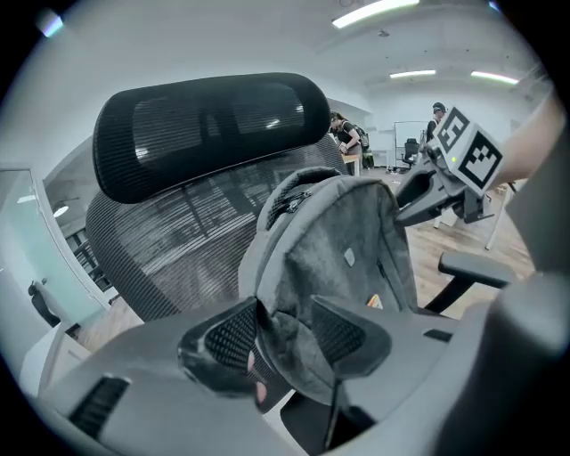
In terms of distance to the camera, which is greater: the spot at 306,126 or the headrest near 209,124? the spot at 306,126
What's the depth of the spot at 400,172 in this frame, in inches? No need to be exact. 129 in
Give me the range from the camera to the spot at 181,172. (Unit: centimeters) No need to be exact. 14 cm
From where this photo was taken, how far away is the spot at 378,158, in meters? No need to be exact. 3.98 m
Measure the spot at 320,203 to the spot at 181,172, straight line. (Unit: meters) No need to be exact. 0.17 m
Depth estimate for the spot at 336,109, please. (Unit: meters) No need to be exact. 3.46 m
